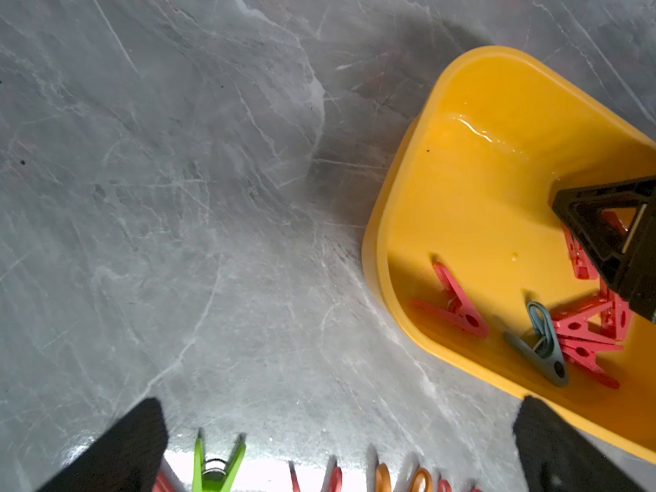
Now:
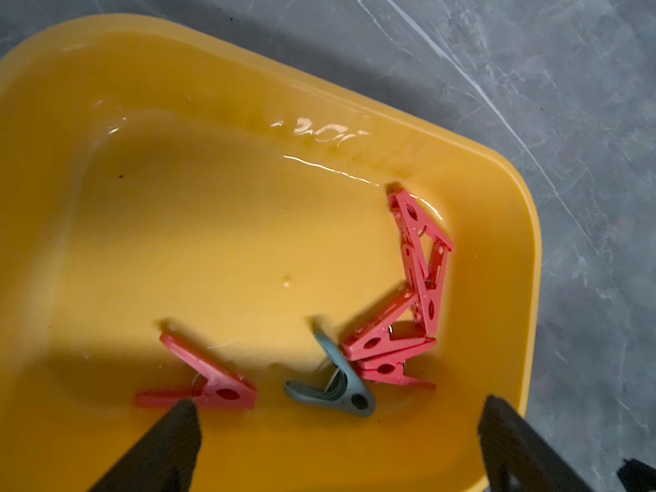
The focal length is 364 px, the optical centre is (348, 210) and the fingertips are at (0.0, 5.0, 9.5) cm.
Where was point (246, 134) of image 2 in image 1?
[500, 142]
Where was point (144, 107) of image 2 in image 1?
[453, 109]
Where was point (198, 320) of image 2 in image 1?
[453, 262]
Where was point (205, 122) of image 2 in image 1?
[482, 127]
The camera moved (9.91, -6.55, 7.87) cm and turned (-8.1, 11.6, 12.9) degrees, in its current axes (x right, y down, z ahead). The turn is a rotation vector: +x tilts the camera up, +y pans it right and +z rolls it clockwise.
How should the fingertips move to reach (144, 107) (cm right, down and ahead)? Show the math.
Match in image 1: (453, 109)
Lens distortion: small
With the camera's turn undone = (453, 109) rotated by (8.1, -11.6, -12.9) degrees = (349, 42)
Disparity in x = 349 − 144 = 205 px
Pixels from centre = 349 − 348 = 1 px
Depth = (focal length × move right − pixels from centre × move ahead) / disparity = (364 × 9.91 − 1 × 7.87) / 205 = (3607.24 − 7.87) / 205 = 3599.37 / 205 = 17.6 cm
Right of the camera ≈ -9.8 cm
Down from the camera ≈ -4.7 cm
From the fingertips = (right, down, depth) − fingertips = (-9.8, -4.7, 17.6) − (0.0, 5.0, 9.5) = (-9.8, -9.7, 8.1) cm
Is that point where the fingertips would close? no
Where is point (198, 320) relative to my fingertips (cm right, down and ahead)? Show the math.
Match in image 1: (453, 262)
Lens distortion: small
With the camera's turn undone = (453, 262) rotated by (8.1, -11.6, -12.9) degrees = (379, 194)
Disparity in x = 379 − 198 = 181 px
Pixels from centre = 379 − 348 = 31 px
Depth = (focal length × move right − pixels from centre × move ahead) / disparity = (364 × 9.91 − 31 × 7.87) / 181 = (3607.24 − 243.97) / 181 = 3363.27 / 181 = 18.6 cm
Right of the camera ≈ -7.6 cm
Down from the camera ≈ 5.2 cm
From the fingertips = (right, down, depth) − fingertips = (-7.6, 5.2, 18.6) − (0.0, 5.0, 9.5) = (-7.6, 0.2, 9.1) cm
Is that point where the fingertips would close? no
